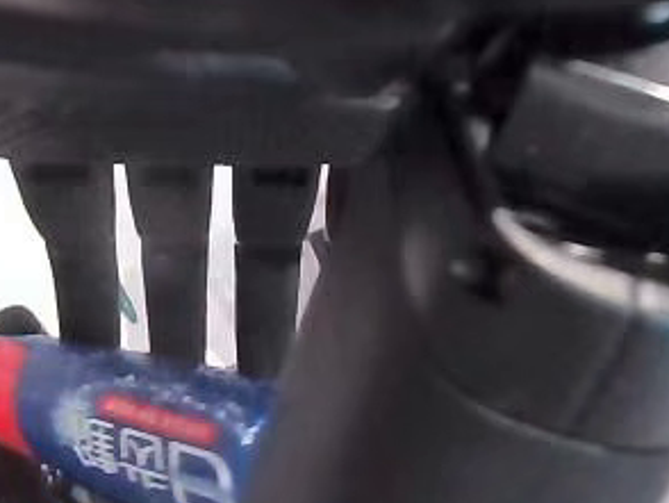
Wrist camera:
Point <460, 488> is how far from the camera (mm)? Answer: 61 millimetres
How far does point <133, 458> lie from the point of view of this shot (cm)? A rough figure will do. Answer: 10 centimetres
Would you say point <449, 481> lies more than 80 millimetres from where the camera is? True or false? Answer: False
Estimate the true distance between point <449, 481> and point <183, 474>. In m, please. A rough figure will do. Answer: 0.05 metres
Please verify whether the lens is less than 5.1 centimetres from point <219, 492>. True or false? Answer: False
